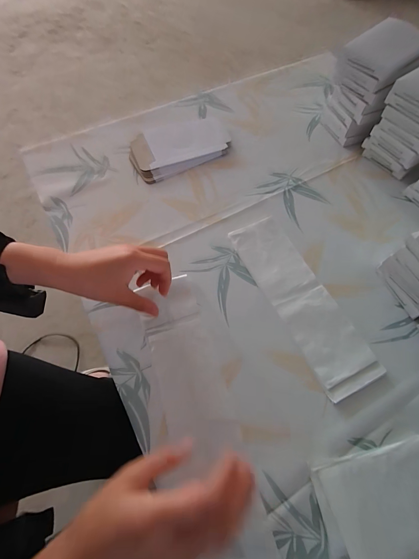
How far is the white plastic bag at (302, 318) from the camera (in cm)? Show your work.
Opposite edges: (255, 222), (360, 389)
Physical size ~ 27.5 cm
Apparent size = sqrt((360 - 255)**2 + (389 - 222)**2) = 197 px
Focal length ~ 270 px
Depth = focal length * physical size / apparent size = 270 * 27.5 / 197 = 37.7 cm
